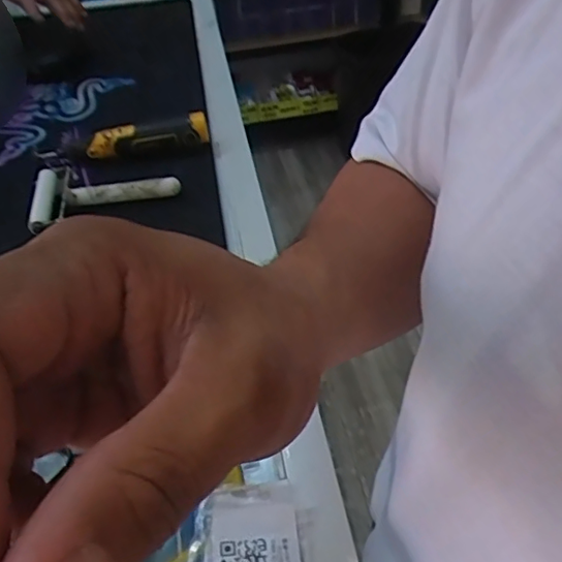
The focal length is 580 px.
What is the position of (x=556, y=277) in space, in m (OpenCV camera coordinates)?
(0.079, -0.001, 0.167)

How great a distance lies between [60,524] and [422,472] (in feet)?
0.61

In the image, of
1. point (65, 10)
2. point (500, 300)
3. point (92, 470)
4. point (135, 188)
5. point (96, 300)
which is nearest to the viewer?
point (92, 470)

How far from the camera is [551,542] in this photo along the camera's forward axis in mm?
180

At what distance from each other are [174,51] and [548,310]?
74.5cm

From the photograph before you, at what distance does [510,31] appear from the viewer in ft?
0.67

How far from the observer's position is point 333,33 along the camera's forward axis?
2308 mm

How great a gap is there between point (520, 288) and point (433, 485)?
0.10m

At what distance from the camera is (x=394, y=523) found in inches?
11.21

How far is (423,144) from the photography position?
312mm

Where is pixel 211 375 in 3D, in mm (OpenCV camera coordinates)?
(-15, 21, 128)

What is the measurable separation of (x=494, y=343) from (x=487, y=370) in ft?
0.04

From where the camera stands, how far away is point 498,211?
0.631 ft

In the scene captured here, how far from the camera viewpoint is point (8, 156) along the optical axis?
1.860ft

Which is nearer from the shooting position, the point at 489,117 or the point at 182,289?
the point at 182,289

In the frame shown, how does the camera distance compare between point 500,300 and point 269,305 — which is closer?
point 269,305

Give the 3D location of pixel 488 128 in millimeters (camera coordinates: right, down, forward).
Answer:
(74, -54, 208)

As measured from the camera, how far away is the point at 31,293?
11.5 centimetres

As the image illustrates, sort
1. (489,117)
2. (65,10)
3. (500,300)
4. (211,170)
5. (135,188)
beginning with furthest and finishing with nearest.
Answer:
(65,10), (211,170), (135,188), (489,117), (500,300)

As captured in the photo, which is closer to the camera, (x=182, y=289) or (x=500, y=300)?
(x=182, y=289)

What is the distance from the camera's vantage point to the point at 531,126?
0.609ft

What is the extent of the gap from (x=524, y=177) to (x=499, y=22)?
66 mm
